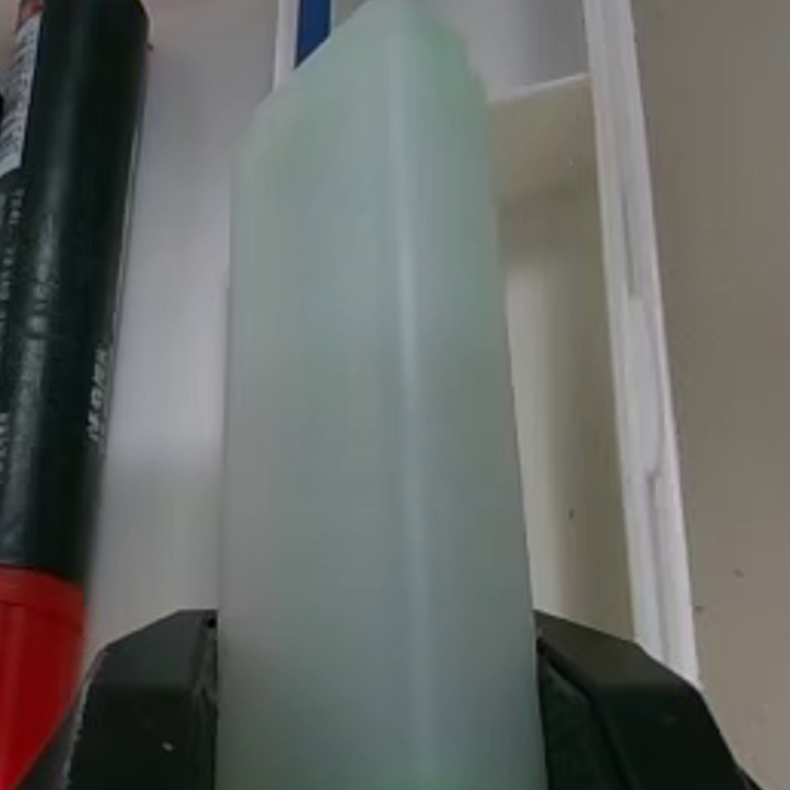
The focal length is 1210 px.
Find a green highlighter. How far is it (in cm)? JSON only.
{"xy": [372, 745], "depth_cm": 8.2}
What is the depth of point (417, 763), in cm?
8.0
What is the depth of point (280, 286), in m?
0.10
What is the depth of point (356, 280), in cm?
10.0
